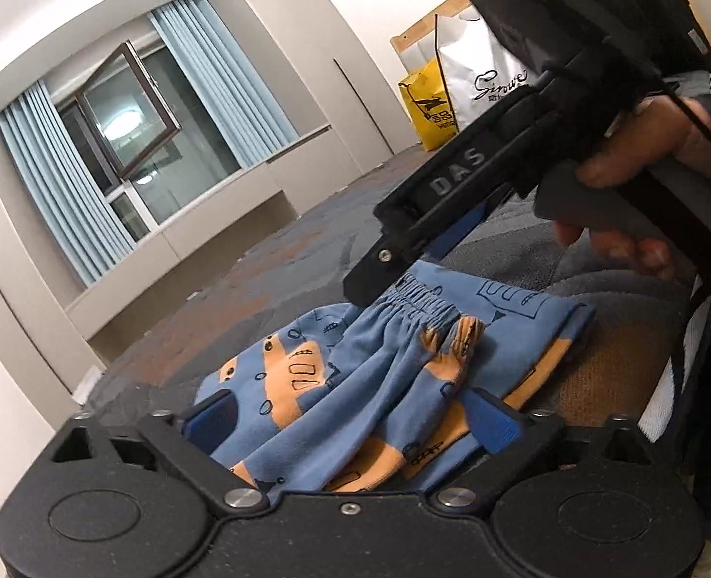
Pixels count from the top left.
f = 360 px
1. Looking at this photo, what's the depth of the point at [543, 369] in cm? Return JSON.
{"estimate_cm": 14.5}
2. Need depth of the point at [388, 477] from the camera. Measure in cm. Return JSON.
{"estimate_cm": 14.7}
3. Quick one: depth of the point at [515, 379] in cm? Return JSON.
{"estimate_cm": 15.0}
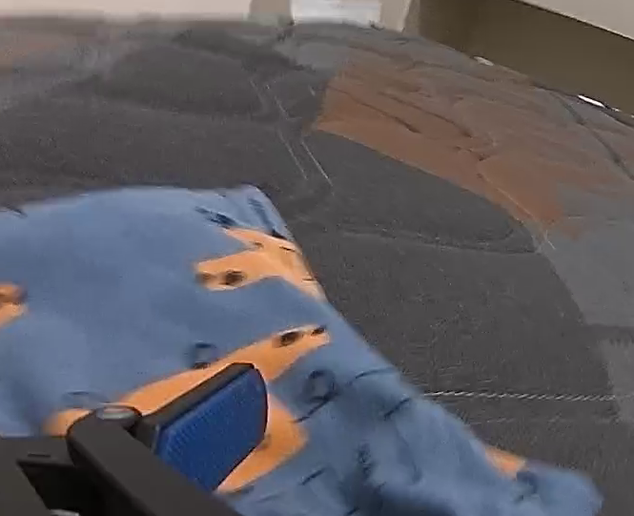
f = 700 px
4. Looking at this photo, what's the depth of the point at [591, 406] in cm? Return JSON.
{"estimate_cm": 30.6}
5. Need depth of the point at [431, 123] from the camera. Measure in cm. Return JSON.
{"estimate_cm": 74.3}
6. Quick one: depth of the point at [521, 184] in cm? Return JSON.
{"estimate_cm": 62.6}
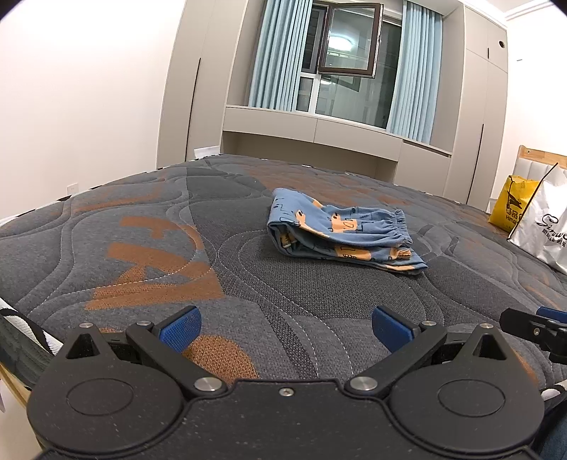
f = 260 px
7. Looking at this photo, what's the depth of the point at [240, 234] in cm? Return JSON.
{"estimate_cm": 36.4}
8. Need depth of the point at [296, 136] from the camera. Measure in cm. Return JSON.
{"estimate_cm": 184.7}
9. Quick one: depth of the point at [457, 187] in cm? Return JSON.
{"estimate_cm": 188.3}
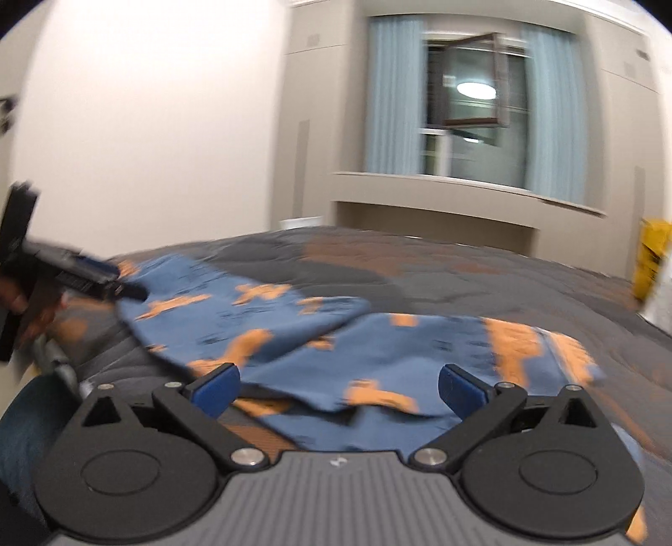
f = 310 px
10. Looking at this photo, what's the depth of the point at [385, 114] in cm? Return JSON.
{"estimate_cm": 221.4}
11. Need depth of the point at [308, 97] from the camera. Measure in cm. Return JSON.
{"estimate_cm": 196.8}
12. Quick one: depth of the point at [342, 439] in cm? Return JSON.
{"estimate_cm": 17.1}
